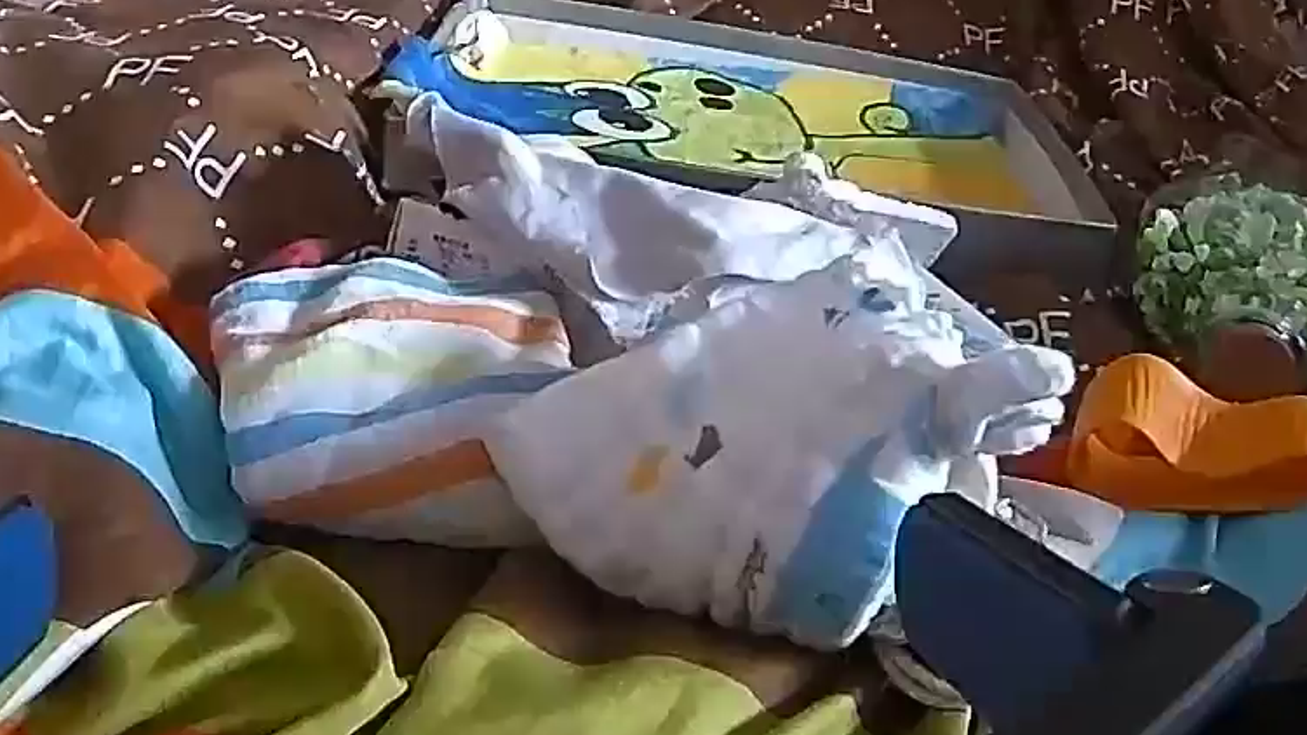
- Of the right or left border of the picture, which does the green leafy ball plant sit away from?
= left
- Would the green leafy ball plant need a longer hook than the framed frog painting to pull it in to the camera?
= no
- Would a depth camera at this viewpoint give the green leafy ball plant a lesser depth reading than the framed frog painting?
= yes
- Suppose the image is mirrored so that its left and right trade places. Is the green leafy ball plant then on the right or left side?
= left
